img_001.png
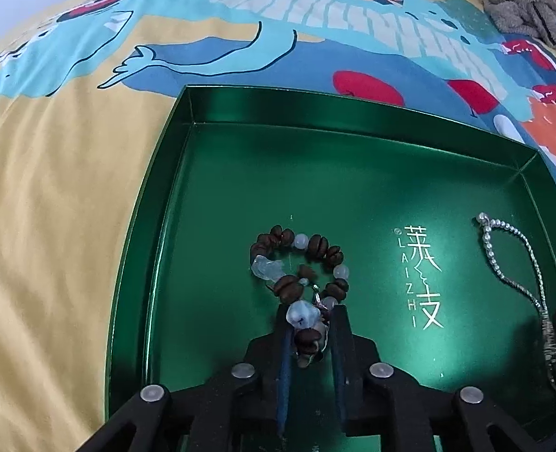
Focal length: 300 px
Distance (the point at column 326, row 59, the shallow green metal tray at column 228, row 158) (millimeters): 161
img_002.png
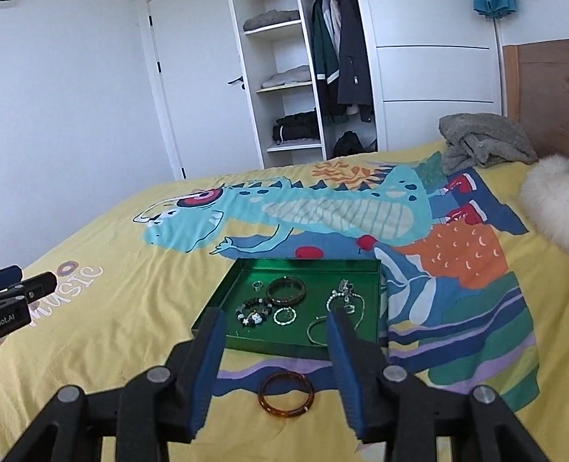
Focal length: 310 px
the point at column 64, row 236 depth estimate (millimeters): 1704
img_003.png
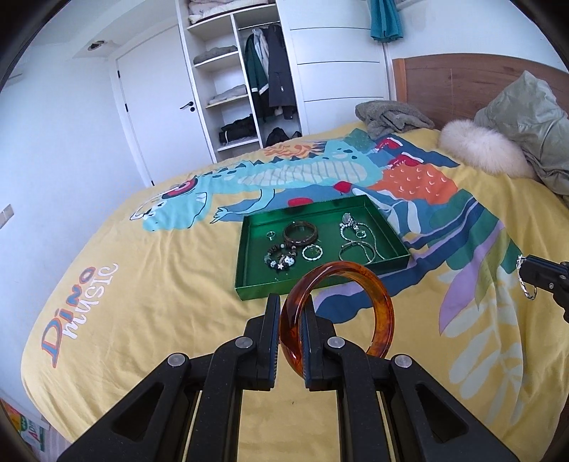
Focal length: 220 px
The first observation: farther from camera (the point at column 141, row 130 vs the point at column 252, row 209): point at column 141, row 130
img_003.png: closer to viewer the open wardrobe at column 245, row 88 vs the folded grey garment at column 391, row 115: folded grey garment
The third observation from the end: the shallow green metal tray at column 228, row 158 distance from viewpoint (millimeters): 182
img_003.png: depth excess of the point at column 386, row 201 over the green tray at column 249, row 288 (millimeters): 157
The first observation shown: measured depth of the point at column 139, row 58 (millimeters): 245
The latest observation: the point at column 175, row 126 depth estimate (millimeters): 1823
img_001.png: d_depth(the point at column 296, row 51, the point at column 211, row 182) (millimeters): 87
